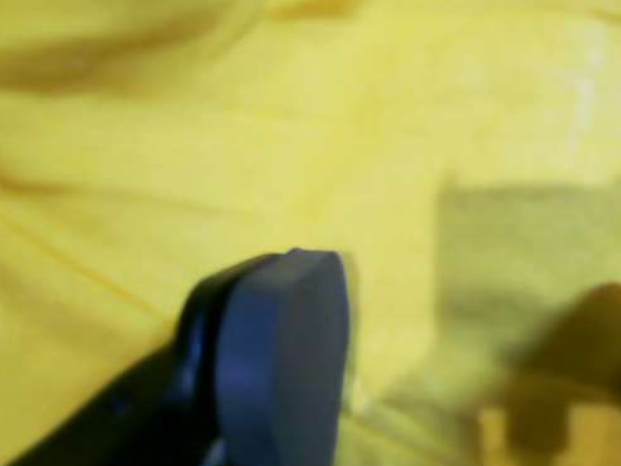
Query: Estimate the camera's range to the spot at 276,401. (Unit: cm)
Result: 8.5 cm
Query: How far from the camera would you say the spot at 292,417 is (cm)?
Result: 9.0 cm
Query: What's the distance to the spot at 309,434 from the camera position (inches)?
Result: 3.8 in
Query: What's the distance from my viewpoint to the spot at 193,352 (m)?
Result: 0.086 m
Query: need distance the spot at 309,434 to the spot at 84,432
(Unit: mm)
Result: 29 mm
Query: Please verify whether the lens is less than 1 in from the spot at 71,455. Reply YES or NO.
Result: NO
